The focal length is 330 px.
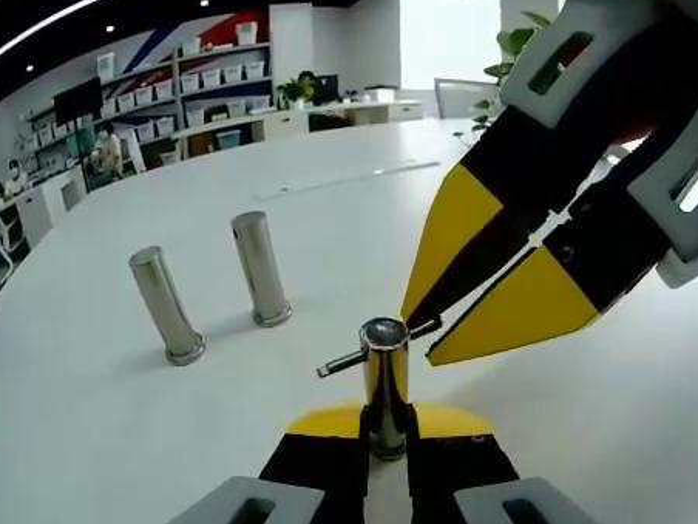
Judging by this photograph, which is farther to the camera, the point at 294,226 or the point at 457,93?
the point at 457,93

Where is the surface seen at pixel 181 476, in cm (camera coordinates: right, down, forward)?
(-7.4, 9.0, 10.4)

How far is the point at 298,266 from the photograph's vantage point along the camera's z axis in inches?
9.82

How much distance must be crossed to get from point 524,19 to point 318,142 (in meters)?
2.674

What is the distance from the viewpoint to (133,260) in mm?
140

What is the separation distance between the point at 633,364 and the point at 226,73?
17.381 ft

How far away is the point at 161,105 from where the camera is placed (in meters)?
3.867

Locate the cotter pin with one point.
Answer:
(340, 364)

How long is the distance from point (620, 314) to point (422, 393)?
145mm

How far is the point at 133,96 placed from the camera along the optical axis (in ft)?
11.844

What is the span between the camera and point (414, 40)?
355.2 centimetres

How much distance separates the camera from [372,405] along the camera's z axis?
10.1 centimetres

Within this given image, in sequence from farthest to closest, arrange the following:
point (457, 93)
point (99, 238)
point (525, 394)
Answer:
point (457, 93) > point (99, 238) > point (525, 394)

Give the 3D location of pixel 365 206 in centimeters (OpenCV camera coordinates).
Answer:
(1.7, -6.0, 35.2)

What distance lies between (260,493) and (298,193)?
384mm

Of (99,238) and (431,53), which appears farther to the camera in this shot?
(431,53)

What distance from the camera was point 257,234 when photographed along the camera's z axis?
6.59 inches

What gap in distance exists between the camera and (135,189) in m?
0.614
